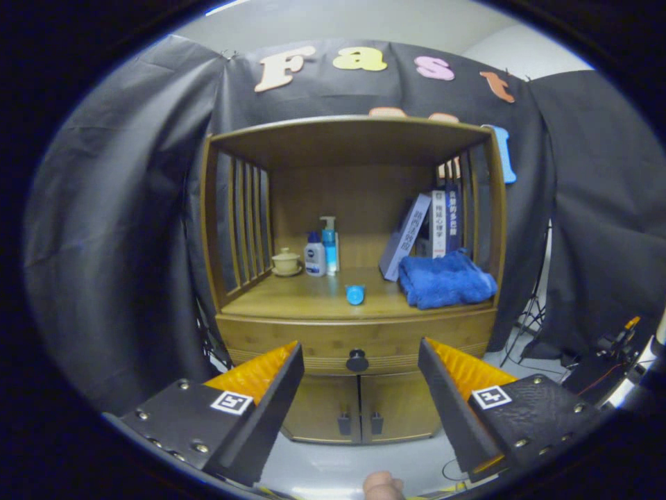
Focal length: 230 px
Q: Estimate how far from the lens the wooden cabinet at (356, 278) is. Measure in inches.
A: 23.6 in
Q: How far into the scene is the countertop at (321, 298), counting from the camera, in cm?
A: 45.3 cm
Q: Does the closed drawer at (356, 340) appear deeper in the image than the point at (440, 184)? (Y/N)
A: N
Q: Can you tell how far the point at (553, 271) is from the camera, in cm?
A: 75.7 cm
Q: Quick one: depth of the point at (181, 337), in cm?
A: 64.1 cm
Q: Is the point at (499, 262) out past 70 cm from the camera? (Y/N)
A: N
